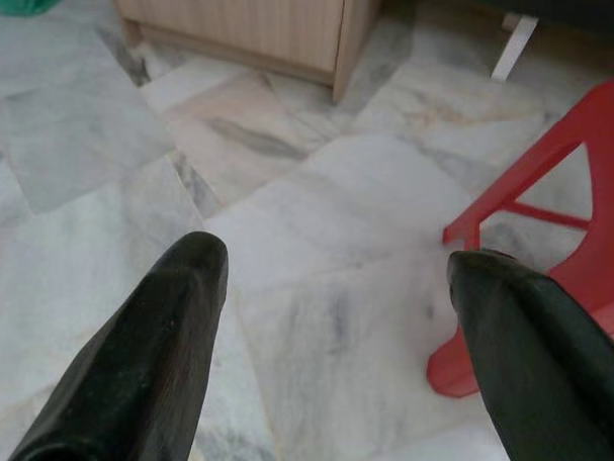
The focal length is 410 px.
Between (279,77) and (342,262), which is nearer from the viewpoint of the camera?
(342,262)

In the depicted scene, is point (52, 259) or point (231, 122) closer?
point (52, 259)

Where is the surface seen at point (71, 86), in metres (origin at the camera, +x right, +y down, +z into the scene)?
(-0.553, -0.338, 0.969)

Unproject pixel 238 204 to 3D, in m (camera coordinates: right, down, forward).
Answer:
(-0.139, -0.051, 0.833)

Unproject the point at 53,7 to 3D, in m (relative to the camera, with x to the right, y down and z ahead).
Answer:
(-0.684, -0.602, 1.117)

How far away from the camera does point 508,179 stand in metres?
0.621

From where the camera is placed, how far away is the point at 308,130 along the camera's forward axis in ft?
3.079

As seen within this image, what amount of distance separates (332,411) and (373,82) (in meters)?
0.772

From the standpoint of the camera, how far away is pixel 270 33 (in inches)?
34.69

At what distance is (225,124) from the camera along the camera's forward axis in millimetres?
935

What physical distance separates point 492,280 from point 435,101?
1021 mm

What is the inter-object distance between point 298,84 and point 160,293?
1010 millimetres

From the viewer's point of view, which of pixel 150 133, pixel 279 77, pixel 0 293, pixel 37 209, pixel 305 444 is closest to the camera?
pixel 305 444

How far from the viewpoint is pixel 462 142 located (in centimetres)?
94.7

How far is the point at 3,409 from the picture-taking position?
2.041 ft

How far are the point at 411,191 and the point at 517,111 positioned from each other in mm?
388

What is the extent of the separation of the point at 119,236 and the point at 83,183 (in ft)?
0.509

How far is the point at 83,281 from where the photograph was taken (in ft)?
2.417

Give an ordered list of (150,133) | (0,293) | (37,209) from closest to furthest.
(0,293)
(37,209)
(150,133)

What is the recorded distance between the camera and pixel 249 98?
3.211 ft

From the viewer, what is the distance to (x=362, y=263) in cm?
78.1

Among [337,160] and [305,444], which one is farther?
[337,160]

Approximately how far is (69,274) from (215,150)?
37.7 centimetres
